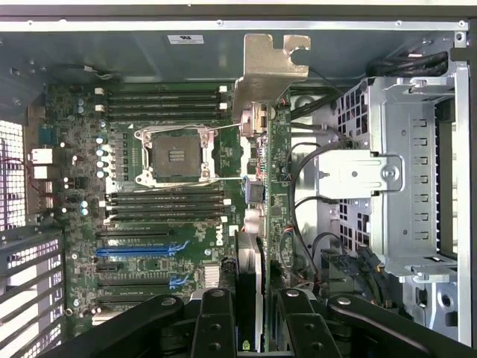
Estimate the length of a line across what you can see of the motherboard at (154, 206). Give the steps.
Physical span ≈ 28.6 cm
Edge pixels: (54, 211), (287, 201)
Apparent span = √((287 - 54)² + (211 - 201)²) = 233 px
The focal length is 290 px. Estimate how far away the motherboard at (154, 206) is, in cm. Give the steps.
Distance = focal length × physical span / apparent span = 290 × 28.6 / 233 = 35.6 cm
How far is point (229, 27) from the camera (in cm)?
21.8
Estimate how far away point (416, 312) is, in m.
0.29
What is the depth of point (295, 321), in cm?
8.5
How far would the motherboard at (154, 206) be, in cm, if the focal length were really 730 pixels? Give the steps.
Distance = focal length × physical span / apparent span = 730 × 28.6 / 233 = 89.6 cm
